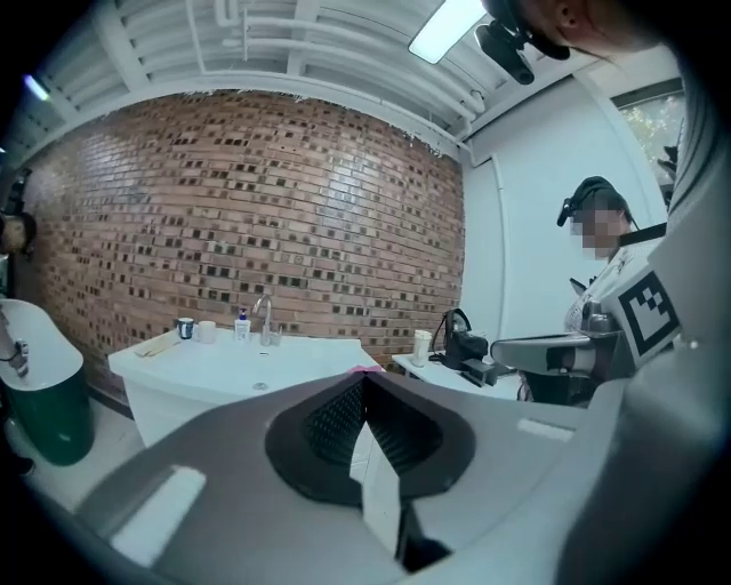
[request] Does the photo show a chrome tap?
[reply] yes
